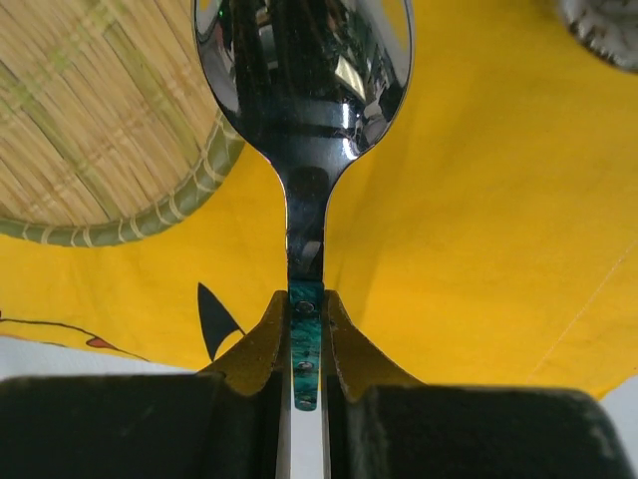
Calculate the distance from the spot at (x=585, y=382) to the spot at (x=89, y=127). Measure in centimetres. Just the number.
=> 26.1
Calculate the distance from the spot at (x=546, y=372) to the spot at (x=289, y=43). Measure in centimetres. Just the number.
=> 21.0
Calculate the distance from the spot at (x=188, y=88) to the spot at (x=113, y=352). Measure in centimetres. Just the number.
=> 18.9
In this picture, how far from the camera is the spot at (x=113, y=352) (centimetres)? Just the number.
=> 24.0
Along the viewing direction, how far away is the spot at (x=89, y=127) (centimetres)? Just the number.
=> 13.4
Where along the depth axis is the spot at (x=188, y=88), counting from the camera (centimetres)? Just the number.
=> 11.9
How far away does the spot at (x=585, y=382) sit from the point where this was shot (centimetres)? Just the number.
=> 20.7
Distance of the spot at (x=546, y=372) from the lens (centimetres)? Just the number.
=> 20.5
